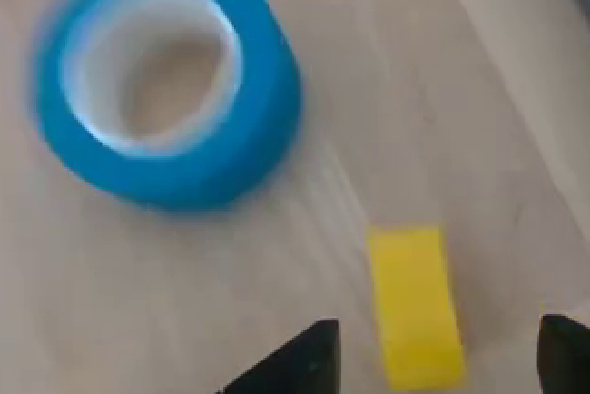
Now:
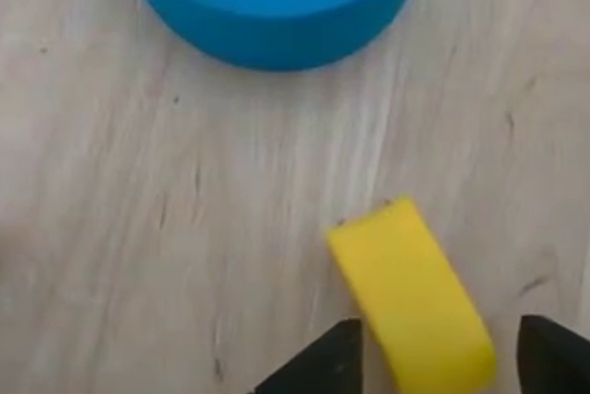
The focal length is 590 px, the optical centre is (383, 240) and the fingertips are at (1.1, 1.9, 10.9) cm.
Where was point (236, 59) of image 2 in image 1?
[222, 200]
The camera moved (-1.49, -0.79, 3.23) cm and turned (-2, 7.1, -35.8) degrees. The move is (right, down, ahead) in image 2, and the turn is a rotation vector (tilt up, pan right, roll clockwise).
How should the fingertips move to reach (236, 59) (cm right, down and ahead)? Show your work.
Same point in image 1: (222, 200)
Lens distortion: small
Corrected for the turn = (222, 200) rotated by (2, -7.1, 35.8) degrees = (208, 65)
Shift in x = 208 − 236 = -28 px
Pixels from centre = 208 − 383 = -175 px
Depth = (focal length × move right − pixels from centre × move ahead) / shift = (590 × (-1.49) − (-175) × 3.23) / (-28) = (-879.1 − (-565.25)) / (-28) = -313.85 / (-28) = 11.2 cm
Right of the camera = (x − centre x) × depth / focal length = (236 − 383) × 11.2 / 590 = -2.8 cm
Down from the camera = (y − centre y) × depth / focal length = (59 − 240) × 11.2 / 590 = -3.4 cm
Offset = (right, down, depth) − fingertips = (-2.8, -3.4, 11.2) − (1.1, 1.9, 10.9) = (-3.9, -5.3, 0.3) cm
Between the fingers? no
